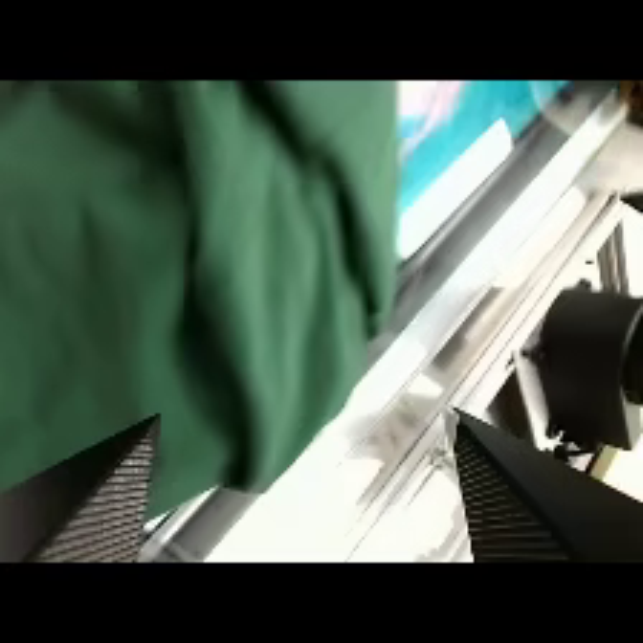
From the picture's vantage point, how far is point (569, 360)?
574 mm

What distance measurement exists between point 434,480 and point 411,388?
7.5cm

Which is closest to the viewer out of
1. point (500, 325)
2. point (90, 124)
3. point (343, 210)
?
point (90, 124)

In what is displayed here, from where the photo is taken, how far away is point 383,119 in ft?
1.32

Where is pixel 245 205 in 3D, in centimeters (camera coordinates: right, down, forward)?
(-2.7, -6.4, 34.8)

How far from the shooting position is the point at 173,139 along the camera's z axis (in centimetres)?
31.4

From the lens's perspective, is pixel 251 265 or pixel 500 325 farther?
pixel 500 325

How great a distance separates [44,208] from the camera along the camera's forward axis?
28.0 centimetres

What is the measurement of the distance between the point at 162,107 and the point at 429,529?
15.42 inches

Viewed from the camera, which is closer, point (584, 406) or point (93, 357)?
point (93, 357)

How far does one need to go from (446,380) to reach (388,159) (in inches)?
7.61

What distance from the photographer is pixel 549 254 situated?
627 mm

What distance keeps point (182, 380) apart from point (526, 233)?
35.4cm

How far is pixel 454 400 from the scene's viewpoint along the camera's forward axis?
1.756 ft

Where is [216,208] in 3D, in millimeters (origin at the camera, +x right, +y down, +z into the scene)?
(-40, -60, 335)

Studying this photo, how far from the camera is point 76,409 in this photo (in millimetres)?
311

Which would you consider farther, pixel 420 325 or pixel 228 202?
pixel 420 325

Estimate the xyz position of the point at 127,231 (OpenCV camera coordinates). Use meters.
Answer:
(-0.077, -0.045, 0.309)

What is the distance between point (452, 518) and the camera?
0.58 m

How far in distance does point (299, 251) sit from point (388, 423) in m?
0.17

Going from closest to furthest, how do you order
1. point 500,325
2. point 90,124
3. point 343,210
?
point 90,124 < point 343,210 < point 500,325

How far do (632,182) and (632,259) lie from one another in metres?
0.08

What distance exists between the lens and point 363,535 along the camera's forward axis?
0.48m
